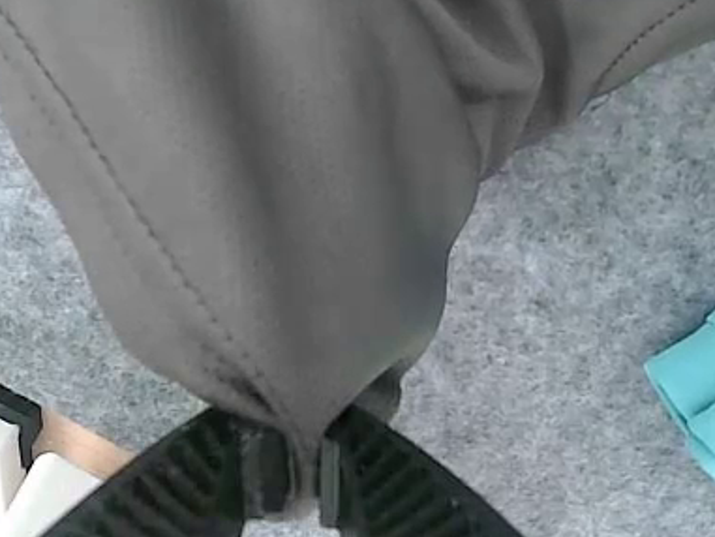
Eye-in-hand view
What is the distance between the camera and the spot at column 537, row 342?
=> I'd estimate 22.6 centimeters.
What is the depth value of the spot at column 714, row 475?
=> 20.5 centimeters or so.
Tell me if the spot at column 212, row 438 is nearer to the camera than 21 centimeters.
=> yes
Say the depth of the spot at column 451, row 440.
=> Close to 23.9 centimeters.
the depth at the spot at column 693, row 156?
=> I'd say 20.4 centimeters.
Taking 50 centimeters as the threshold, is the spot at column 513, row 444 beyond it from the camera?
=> no
